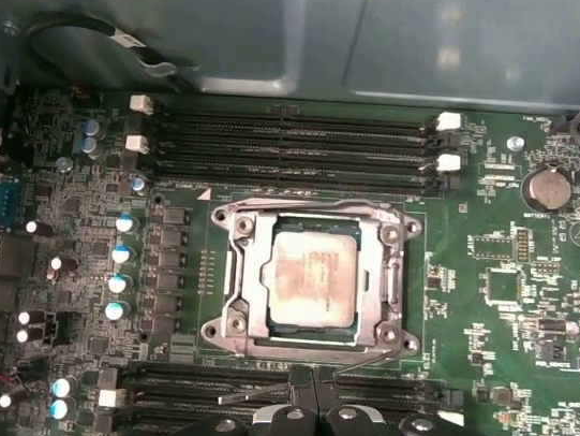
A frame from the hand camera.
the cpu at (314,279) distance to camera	19.8 centimetres.
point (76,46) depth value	18.3 centimetres.
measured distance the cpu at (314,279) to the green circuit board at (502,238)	9.6 centimetres.
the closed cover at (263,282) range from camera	19.9 centimetres.
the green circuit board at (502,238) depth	21.0 centimetres.
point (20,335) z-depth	18.8 centimetres.
